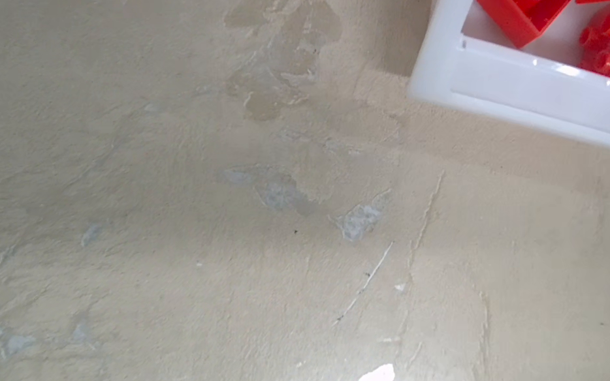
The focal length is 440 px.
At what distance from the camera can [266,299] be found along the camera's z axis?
0.195 m

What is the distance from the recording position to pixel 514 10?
173 millimetres

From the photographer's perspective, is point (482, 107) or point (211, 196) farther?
point (211, 196)

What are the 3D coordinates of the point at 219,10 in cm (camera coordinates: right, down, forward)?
(-3.4, -7.2, 19.8)

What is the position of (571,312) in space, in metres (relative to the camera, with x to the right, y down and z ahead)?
(0.132, 0.057, 0.195)

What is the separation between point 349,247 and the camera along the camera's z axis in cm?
19.6

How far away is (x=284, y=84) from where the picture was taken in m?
0.197

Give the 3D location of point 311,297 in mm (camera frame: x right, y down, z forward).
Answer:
(4, 44, 195)

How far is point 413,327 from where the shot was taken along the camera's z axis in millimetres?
195

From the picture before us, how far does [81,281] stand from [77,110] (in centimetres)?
6.3

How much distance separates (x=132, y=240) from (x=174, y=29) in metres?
0.083

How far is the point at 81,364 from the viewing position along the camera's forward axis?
195 mm

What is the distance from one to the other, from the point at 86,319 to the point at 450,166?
162 mm

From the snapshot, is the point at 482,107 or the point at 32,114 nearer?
the point at 482,107

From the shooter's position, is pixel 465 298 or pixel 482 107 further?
pixel 465 298

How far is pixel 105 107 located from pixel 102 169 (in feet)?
0.077

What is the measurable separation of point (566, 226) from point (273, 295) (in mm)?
143

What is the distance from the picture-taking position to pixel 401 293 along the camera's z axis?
195 millimetres

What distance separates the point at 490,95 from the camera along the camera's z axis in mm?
163

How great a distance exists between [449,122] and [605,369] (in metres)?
0.141

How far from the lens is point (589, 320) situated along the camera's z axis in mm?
195
